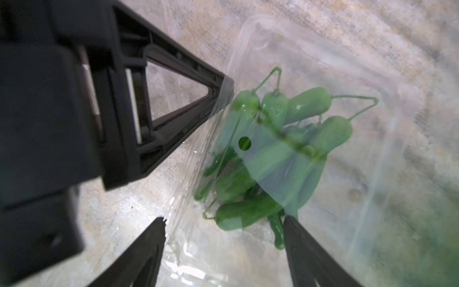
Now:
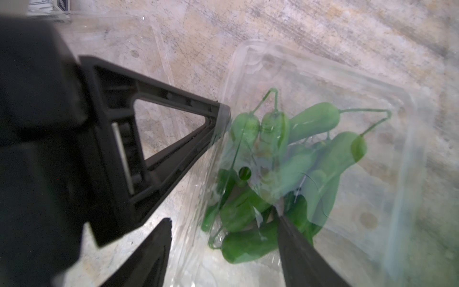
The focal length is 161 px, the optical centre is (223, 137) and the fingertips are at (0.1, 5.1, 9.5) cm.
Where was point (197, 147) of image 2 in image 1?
[199, 114]
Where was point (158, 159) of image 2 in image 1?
[162, 122]
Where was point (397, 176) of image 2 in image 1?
[376, 162]
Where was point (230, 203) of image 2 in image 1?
[225, 176]
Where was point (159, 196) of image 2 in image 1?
[162, 153]
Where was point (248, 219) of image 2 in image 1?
[242, 190]
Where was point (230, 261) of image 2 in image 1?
[223, 229]
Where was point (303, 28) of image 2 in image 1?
[308, 18]
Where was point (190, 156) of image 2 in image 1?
[192, 121]
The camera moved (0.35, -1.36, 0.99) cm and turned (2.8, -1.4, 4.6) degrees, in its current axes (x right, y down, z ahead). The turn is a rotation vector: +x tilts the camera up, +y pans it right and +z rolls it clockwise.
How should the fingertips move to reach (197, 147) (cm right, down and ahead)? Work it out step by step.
Match in image 1: (199, 114)
Lens distortion: small
Without the rotation = (199, 114) rotated by (-2.8, 1.4, -4.6) degrees = (202, 124)
Parallax in y = 124 − 147 = -23 px
Pixels from centre = 124 − 137 = -13 px
Depth = (focal length × move down − pixels from centre × move ahead) / parallax = (161 × (-1.36) − (-13) × 0.99) / (-23) = (-218.96 − (-12.87)) / (-23) = -206.09 / (-23) = 9.0 cm
Right of the camera = (x − centre x) × depth / focal length = (197 − 223) × 9.0 / 161 = -1.5 cm
Down from the camera = (y − centre y) × depth / focal length = (147 − 137) × 9.0 / 161 = 0.6 cm
From the fingertips = (right, down, depth) − fingertips = (-1.5, 0.6, 9.0) − (0.1, 5.1, 9.5) = (-1.6, -4.5, -0.5) cm
Between the fingers? no
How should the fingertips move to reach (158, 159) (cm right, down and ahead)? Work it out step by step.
Match in image 1: (162, 122)
Lens distortion: small, but non-square pixels can throw off triangulation
Depth ≈ 8.7 cm
Right of the camera = (x − centre x) × depth / focal length = (158 − 223) × 8.7 / 161 = -3.5 cm
Down from the camera = (y − centre y) × depth / focal length = (159 − 137) × 8.7 / 161 = 1.2 cm
From the fingertips = (right, down, depth) − fingertips = (-3.5, 1.2, 8.7) − (0.1, 5.1, 9.5) = (-3.6, -3.9, -0.8) cm
Between the fingers? no
